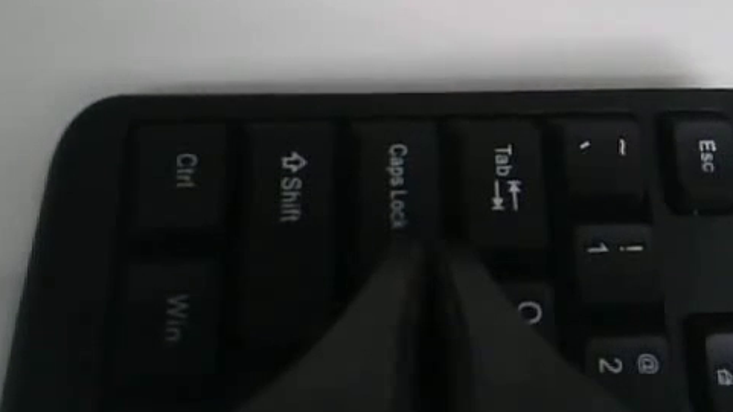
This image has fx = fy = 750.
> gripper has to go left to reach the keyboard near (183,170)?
yes
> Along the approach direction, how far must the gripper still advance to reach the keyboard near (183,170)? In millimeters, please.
21
